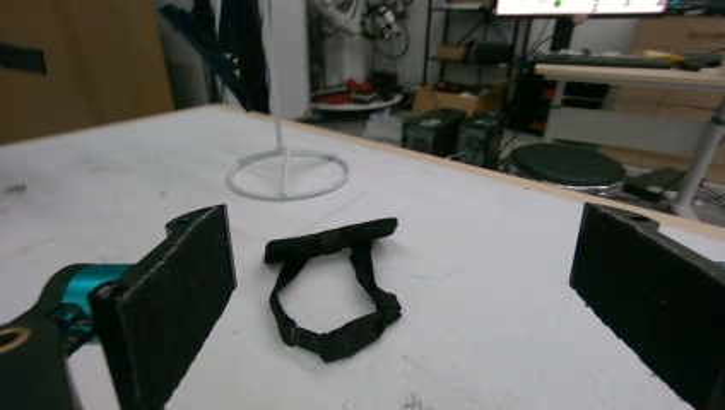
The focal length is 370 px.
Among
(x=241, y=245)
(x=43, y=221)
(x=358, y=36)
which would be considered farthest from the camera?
(x=358, y=36)

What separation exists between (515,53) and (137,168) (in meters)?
2.904

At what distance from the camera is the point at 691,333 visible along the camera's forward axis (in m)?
0.062

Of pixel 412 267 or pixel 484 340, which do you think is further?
pixel 412 267

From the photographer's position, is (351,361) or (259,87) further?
(259,87)

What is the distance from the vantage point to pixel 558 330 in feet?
0.727

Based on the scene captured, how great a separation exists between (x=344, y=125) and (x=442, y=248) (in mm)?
2794

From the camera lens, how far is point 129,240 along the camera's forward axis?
12.06 inches

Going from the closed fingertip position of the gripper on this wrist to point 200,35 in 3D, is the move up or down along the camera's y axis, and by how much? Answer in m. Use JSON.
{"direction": "up", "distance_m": 0.164}

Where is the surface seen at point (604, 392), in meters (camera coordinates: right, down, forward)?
(0.122, 0.095, 0.186)

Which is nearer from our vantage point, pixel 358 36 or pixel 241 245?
pixel 241 245

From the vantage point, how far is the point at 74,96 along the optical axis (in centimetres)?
170.4

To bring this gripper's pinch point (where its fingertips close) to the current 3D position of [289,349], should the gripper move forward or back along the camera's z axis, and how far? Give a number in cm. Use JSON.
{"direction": "forward", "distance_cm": 9.7}

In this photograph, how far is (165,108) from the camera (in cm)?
207.7

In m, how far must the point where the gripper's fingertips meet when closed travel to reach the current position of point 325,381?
0.118

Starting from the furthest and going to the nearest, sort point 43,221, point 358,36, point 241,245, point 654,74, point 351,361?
point 358,36
point 654,74
point 43,221
point 241,245
point 351,361

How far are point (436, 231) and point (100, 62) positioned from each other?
81.21 inches

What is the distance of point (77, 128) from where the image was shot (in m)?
1.750

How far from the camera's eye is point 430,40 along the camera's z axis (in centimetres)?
310.0

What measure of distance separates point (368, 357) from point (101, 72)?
6.983 feet

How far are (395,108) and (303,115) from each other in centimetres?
84.1

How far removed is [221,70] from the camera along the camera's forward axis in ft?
1.223

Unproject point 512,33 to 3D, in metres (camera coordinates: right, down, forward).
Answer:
(1.127, -1.291, 2.787)

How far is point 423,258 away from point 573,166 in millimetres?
942

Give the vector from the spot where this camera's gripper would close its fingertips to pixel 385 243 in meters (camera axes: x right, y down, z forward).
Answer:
(0.010, 0.025, 0.191)

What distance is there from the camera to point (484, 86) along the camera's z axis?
8.845 feet

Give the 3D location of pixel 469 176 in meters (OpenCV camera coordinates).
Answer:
(0.122, -0.031, 0.426)
